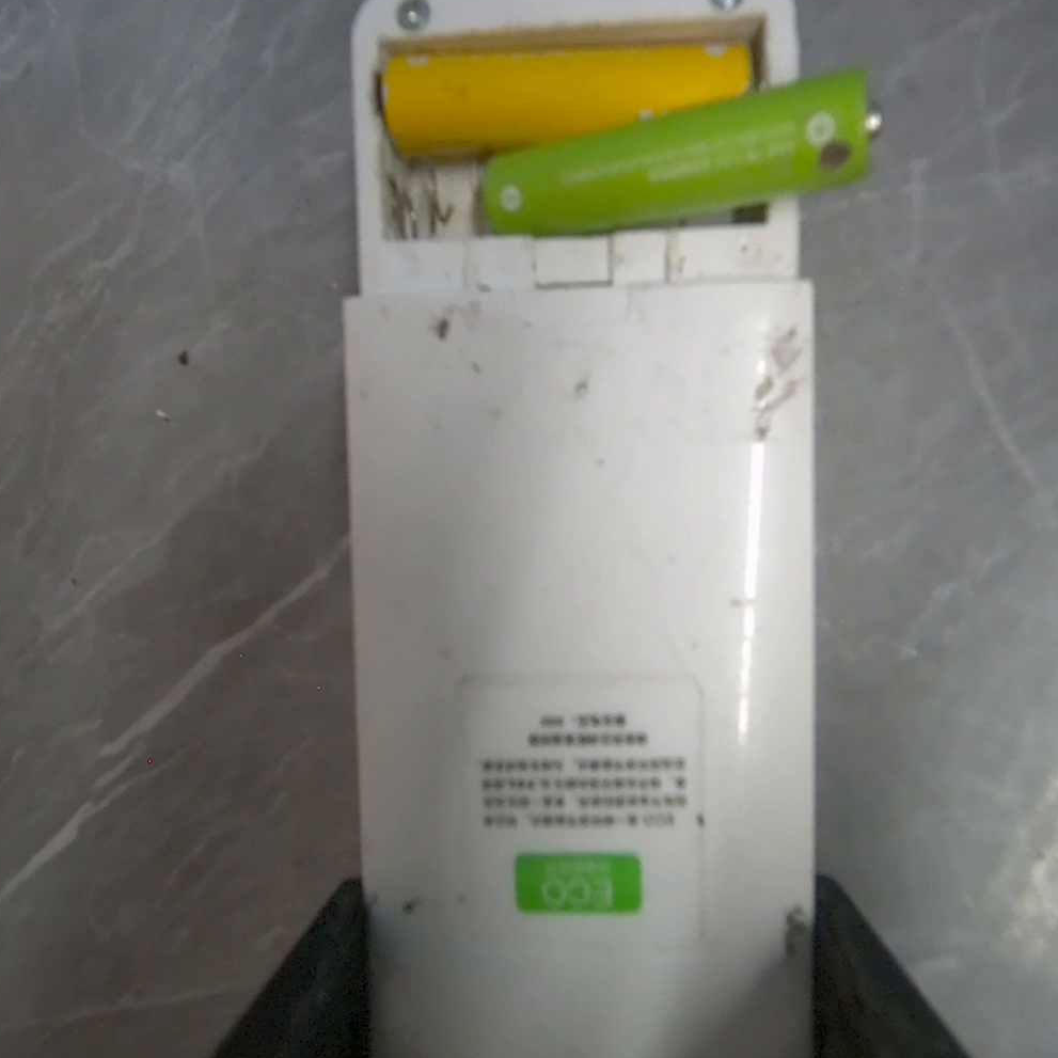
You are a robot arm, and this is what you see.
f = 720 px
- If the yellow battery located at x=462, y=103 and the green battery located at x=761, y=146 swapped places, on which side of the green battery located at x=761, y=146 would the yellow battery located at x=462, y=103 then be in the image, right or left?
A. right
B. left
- A.
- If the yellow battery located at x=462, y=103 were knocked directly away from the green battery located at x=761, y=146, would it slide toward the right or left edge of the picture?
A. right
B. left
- B.
